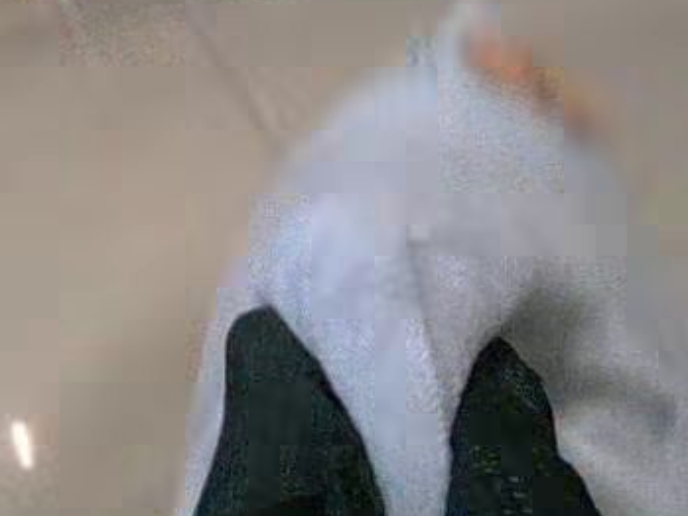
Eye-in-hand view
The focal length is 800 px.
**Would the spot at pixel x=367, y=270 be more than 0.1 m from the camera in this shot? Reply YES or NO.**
NO

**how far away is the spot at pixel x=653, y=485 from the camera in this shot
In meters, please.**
About 0.094 m

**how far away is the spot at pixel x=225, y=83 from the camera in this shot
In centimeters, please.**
About 96.6 cm

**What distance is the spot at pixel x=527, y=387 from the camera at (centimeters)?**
About 7.1 cm

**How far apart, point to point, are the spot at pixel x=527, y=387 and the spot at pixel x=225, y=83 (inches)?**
About 36.9 in

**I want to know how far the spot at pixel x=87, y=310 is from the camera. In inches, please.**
About 30.8 in

